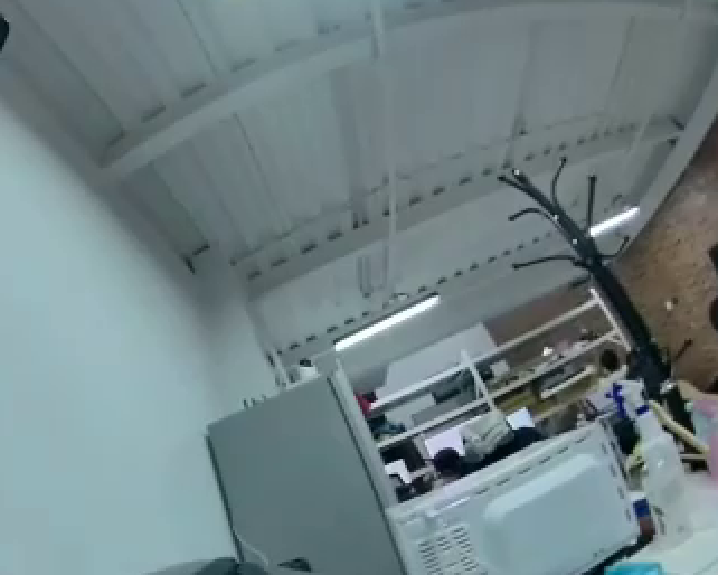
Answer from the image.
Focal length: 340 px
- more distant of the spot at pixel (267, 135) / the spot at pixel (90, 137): the spot at pixel (267, 135)
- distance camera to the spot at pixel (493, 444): 1.98 meters
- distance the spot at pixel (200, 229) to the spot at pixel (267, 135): 0.73 meters
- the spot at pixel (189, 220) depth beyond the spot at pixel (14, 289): 1.53 meters
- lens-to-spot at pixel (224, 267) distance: 2.15 meters
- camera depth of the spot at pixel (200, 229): 2.11 meters
